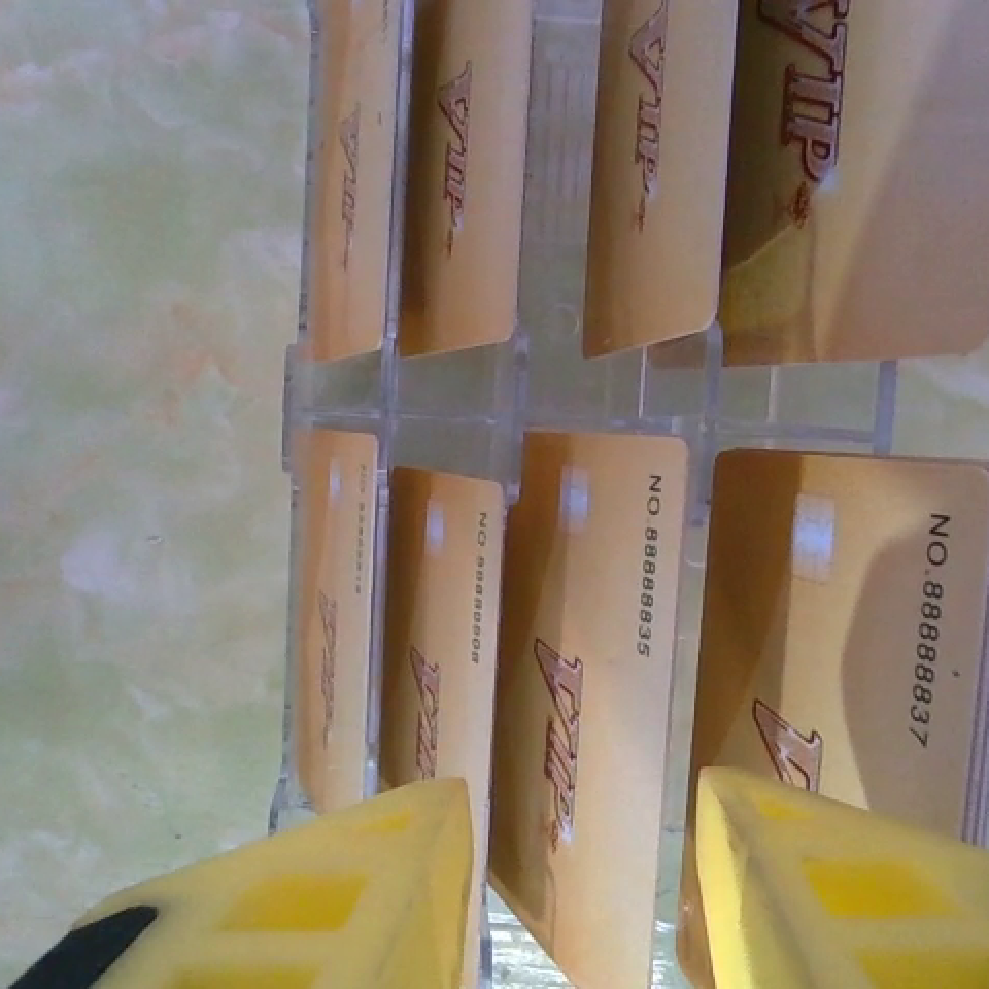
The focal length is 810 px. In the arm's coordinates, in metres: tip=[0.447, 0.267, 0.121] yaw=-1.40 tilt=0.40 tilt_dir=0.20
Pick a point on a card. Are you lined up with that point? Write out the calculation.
Card: pixel (592, 567)
Going straight down, the gripper lands at: (584, 736)
Offset right in the picture ≈ 0.002 m
Offset up in the picture ≈ 0.025 m
Picture right, in the arm's axes = (cos(yaw), sin(yaw)) = (cos(-1.40), sin(-1.40)) = (0.170, -0.985)
Picture up, in the arm's axes = (-sin(yaw), cos(yaw)) = (0.985, 0.170)
Move = offset right * picture right + offset up * picture up = 0.002 * (0.170, -0.985) + 0.025 * (0.985, 0.170) = (0.025, 0.002) m
New position = tip + move = (0.447, 0.267) + (0.025, 0.002) = (0.472, 0.269) m
Length of the move = sqrt(0.025^2 + 0.002^2) = 0.025 m
Lined up (within 0.02 m)? 0.025 >= 0.02, so no
